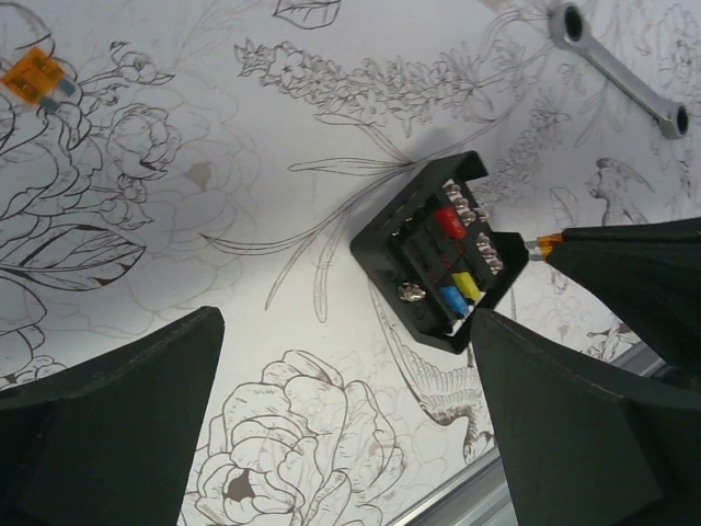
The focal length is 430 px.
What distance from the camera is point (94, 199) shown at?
176 millimetres

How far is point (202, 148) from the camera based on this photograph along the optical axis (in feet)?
0.649

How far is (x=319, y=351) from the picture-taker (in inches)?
9.23

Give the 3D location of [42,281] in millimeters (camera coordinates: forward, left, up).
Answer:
(168, 122, -7)

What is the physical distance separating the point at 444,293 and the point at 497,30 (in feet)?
0.644

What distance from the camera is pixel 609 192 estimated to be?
0.386 meters

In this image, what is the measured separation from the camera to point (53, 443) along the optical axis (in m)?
0.066

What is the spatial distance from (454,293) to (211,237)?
132 mm

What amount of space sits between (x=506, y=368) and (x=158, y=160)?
16.4 centimetres

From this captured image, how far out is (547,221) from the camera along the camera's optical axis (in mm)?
338

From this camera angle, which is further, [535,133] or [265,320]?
[535,133]

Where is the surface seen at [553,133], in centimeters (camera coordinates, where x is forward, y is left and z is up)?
(33.9, -16.1, 10.4)

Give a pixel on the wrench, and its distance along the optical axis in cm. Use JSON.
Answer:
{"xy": [620, 67], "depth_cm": 37.5}

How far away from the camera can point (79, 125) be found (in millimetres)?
172

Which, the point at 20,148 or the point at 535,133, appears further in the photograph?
the point at 535,133

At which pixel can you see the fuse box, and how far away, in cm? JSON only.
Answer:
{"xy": [438, 254], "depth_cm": 24.5}

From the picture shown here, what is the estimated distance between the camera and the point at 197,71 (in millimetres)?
195

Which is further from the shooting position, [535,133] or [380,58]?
[535,133]

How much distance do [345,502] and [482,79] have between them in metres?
0.285
